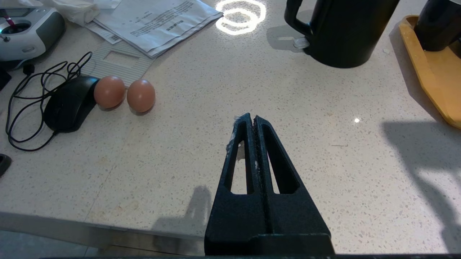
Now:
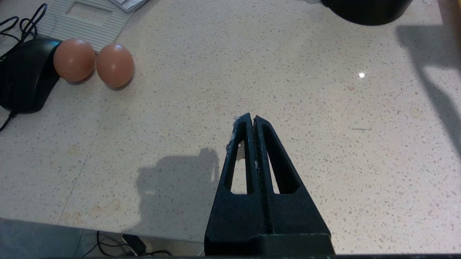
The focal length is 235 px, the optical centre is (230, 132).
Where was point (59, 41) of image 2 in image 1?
[98, 79]
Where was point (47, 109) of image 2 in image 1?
[83, 130]
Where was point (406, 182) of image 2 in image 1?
[379, 188]
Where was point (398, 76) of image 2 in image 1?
[367, 105]
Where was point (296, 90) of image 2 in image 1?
[285, 115]
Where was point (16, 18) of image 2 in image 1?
[66, 62]
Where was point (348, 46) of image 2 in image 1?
[326, 83]
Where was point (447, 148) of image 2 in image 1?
[411, 160]
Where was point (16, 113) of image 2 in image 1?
[58, 132]
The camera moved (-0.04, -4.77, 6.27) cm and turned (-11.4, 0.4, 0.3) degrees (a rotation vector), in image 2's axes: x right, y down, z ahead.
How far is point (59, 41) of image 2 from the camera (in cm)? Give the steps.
Match in image 1: (98, 79)
Lens distortion: small
With the camera's turn undone = (98, 79) rotated by (11.4, -0.4, -0.3) degrees = (86, 27)
Disparity in x = 86 - 59 = 27 px
Pixels from centre = 86 - 230 = -144 px
Depth = (focal length * move right - pixels from centre * move ahead) / disparity = (235 * (-0.04) - (-144) * 6.27) / 27 = (-9.4 - (-902.88)) / 27 = 893.48 / 27 = 33.1 cm
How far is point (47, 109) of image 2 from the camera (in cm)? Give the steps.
Match in image 1: (83, 130)
Lens distortion: small
With the camera's turn undone = (83, 130) rotated by (11.4, -0.4, -0.3) degrees = (77, 83)
Disparity in x = 77 - 47 = 30 px
Pixels from centre = 77 - 230 = -153 px
Depth = (focal length * move right - pixels from centre * move ahead) / disparity = (235 * (-0.04) - (-153) * 6.27) / 30 = (-9.4 - (-959.31)) / 30 = 949.91 / 30 = 31.7 cm
